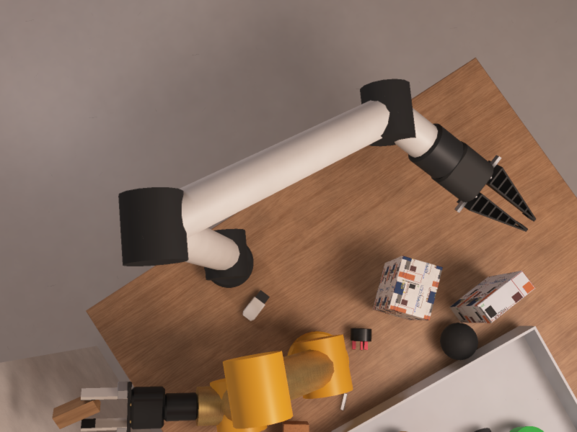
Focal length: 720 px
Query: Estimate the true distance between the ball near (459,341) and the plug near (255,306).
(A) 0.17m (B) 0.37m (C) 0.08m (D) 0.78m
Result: (B)
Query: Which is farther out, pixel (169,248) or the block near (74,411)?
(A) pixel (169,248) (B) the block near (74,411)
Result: (B)
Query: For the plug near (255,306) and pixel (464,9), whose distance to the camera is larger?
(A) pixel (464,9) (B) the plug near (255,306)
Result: (A)
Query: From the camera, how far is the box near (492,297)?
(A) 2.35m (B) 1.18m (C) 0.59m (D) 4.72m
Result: (B)
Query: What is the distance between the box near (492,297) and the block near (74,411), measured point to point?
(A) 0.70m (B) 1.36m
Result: (A)
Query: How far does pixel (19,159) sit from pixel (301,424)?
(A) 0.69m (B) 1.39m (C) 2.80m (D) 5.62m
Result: (B)
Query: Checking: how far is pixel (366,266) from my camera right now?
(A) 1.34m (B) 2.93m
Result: (A)
